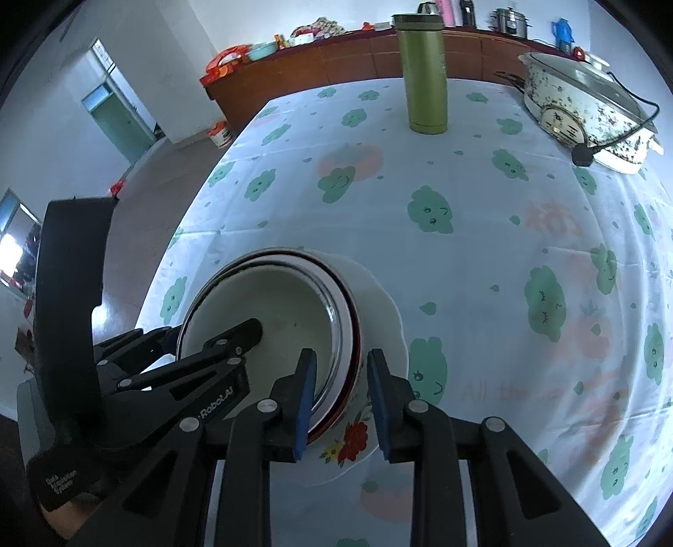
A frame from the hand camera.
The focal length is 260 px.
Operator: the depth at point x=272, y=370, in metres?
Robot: 0.172
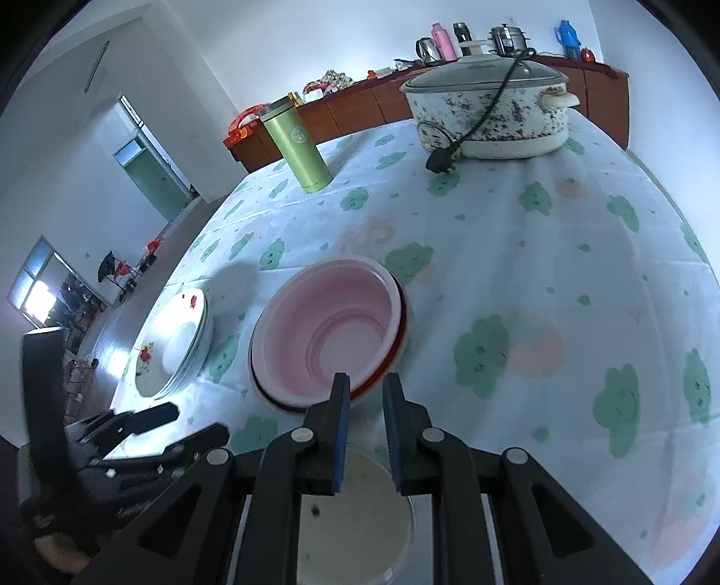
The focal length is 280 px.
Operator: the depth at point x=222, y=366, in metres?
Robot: 0.301
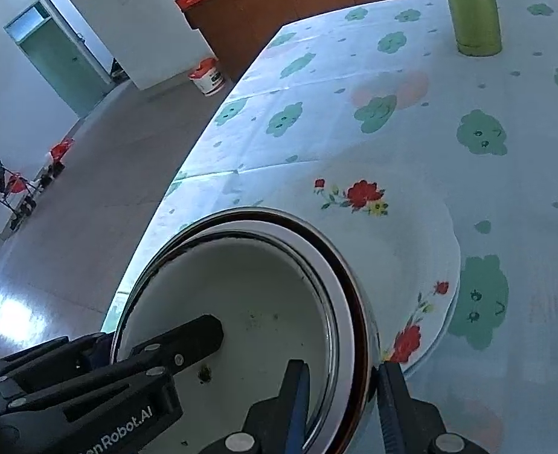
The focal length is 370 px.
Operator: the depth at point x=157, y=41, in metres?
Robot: 3.245
